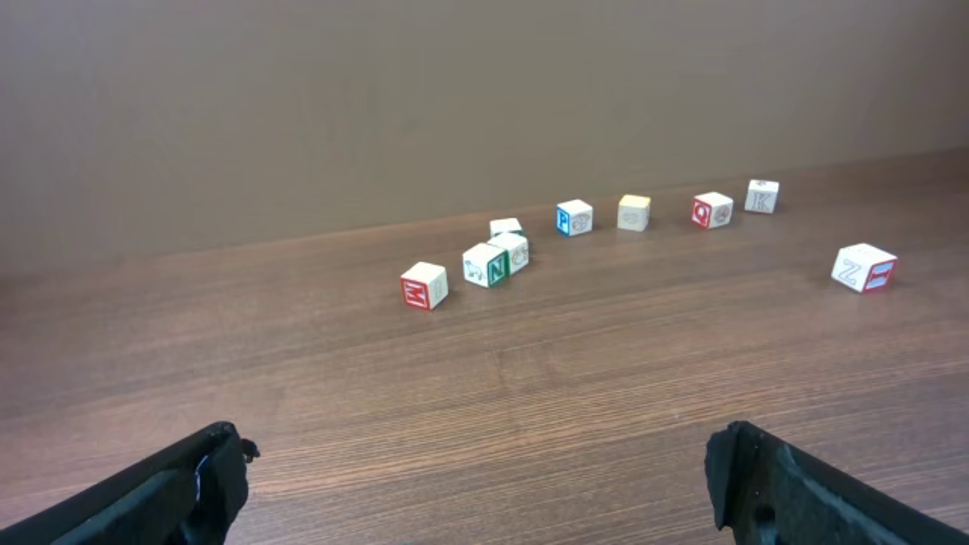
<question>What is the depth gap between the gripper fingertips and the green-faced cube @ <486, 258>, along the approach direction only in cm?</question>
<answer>Roughly 35.1 cm.</answer>
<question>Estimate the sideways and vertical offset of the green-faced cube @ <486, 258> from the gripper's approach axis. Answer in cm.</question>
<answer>Right by 0.1 cm, then down by 11.8 cm.</answer>
